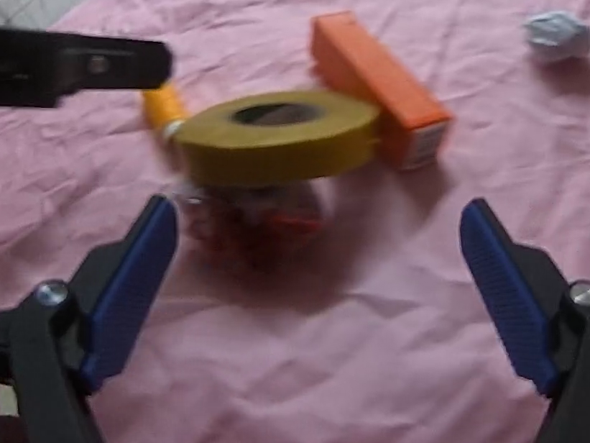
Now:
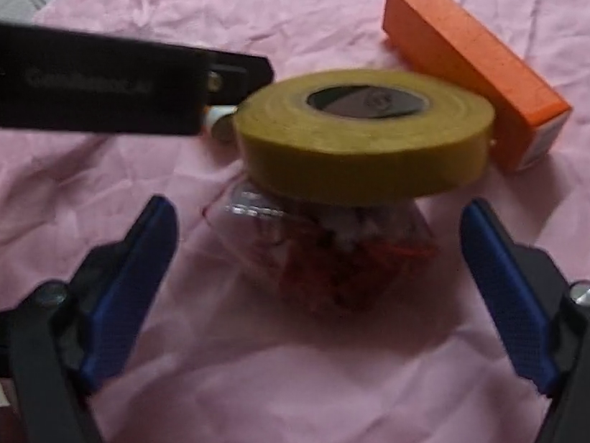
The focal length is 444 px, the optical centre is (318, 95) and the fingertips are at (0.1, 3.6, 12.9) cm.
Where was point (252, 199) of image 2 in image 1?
[191, 190]
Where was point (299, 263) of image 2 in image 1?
[220, 235]
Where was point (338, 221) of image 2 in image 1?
[244, 201]
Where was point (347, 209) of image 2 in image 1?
[247, 190]
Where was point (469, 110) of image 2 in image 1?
[353, 116]
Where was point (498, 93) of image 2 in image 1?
[389, 104]
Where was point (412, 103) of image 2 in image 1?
[315, 113]
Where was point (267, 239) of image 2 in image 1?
[199, 218]
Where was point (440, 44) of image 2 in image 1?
[348, 67]
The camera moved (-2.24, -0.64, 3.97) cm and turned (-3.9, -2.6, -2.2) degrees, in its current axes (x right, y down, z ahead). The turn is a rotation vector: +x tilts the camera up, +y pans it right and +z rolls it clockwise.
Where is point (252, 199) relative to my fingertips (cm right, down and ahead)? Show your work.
In image 1: (191, 190)
Lens distortion: too large to triangulate
Estimated depth ≈ 11.9 cm
Right of the camera = (x − centre x) × depth ÷ focal length = (252 − 318) × 11.9 ÷ 444 = -1.8 cm
Down from the camera = (y − centre y) × depth ÷ focal length = (199 − 95) × 11.9 ÷ 444 = 2.8 cm
Offset = (right, down, depth) − fingertips = (-1.8, 2.8, 11.9) − (0.1, 3.6, 12.9) = (-1.9, -0.8, -1.0) cm
Would closing now pinch that exact spot? maybe
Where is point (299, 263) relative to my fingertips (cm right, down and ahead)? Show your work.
In image 1: (220, 235)
Lens distortion: small
Without the rotation = (220, 235) rotated by (3.9, 2.6, 2.2) degrees = (238, 198)
Shift in y = 198 − 263 = -65 px
Pixels from centre = 198 − 95 = 103 px
Depth = (focal length × move down − pixels from centre × move ahead) ÷ shift = (444 × (-0.64) − 103 × 3.97) ÷ (-65) = (-284.16 − 408.91) ÷ (-65) = -693.07 ÷ (-65) = 10.7 cm
Right of the camera ≈ -0.5 cm
Down from the camera ≈ 4.3 cm
Offset = (right, down, depth) − fingertips = (-0.5, 4.3, 10.7) − (0.1, 3.6, 12.9) = (-0.6, 0.7, -2.2) cm
Would closing now pinch that exact spot? yes
